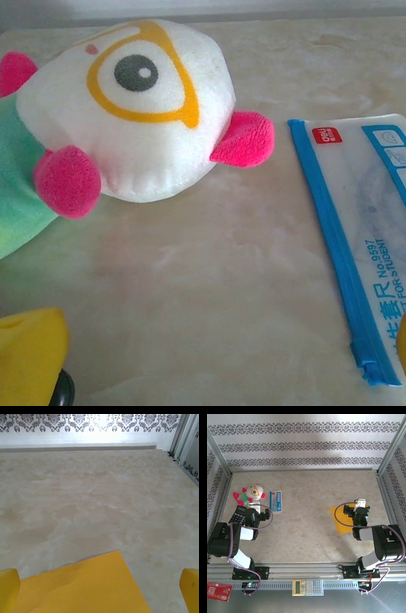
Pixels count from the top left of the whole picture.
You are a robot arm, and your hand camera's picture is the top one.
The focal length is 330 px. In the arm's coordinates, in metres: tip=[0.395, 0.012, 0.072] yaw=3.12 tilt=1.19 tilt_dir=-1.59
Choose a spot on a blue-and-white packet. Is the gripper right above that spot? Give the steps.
Blue-and-white packet: at (395, 245)
Spot straight below the gripper: (232, 384)
Error right in the picture: about 0.085 m
Error up in the picture: about 0.063 m
Picture right, in the arm's axes = (cos(yaw), sin(yaw)) = (cos(3.12), sin(3.12)) = (-1.000, 0.022)
Picture up, in the arm's axes = (-sin(yaw), cos(yaw)) = (-0.022, -1.000)
Move = error right * picture right + error up * picture up = 0.085 * (-1.000, 0.022) + 0.063 * (-0.022, -1.000) = (-0.086, -0.061) m
New position = tip + move = (0.395, 0.012) + (-0.086, -0.061) = (0.309, -0.049) m
Distance to move = sqrt((-0.086)^2 + (-0.061)^2) = 0.105 m
Lined up (within 0.02 m)? 0.105 >= 0.02, so no
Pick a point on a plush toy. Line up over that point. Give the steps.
Plush toy: at (133, 109)
Spot straight below the gripper: (232, 384)
Error right in the picture: about -0.046 m
Error up in the picture: about 0.098 m
Picture right, in the arm's axes = (cos(yaw), sin(yaw)) = (cos(3.12), sin(3.12)) = (-1.000, 0.022)
Picture up, in the arm's axes = (-sin(yaw), cos(yaw)) = (-0.022, -1.000)
Move = error right * picture right + error up * picture up = -0.046 * (-1.000, 0.022) + 0.098 * (-0.022, -1.000) = (0.044, -0.099) m
New position = tip + move = (0.395, 0.012) + (0.044, -0.099) = (0.439, -0.087) m
Distance to move = sqrt(0.044^2 + (-0.099)^2) = 0.108 m
Lined up already (within 0.02 m)? 0.108 >= 0.02, so no
